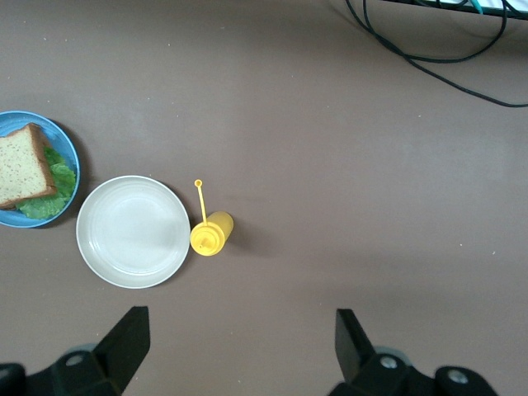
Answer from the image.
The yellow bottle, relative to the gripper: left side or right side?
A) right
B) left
B) left
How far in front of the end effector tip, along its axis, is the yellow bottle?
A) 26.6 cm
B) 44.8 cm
A) 26.6 cm
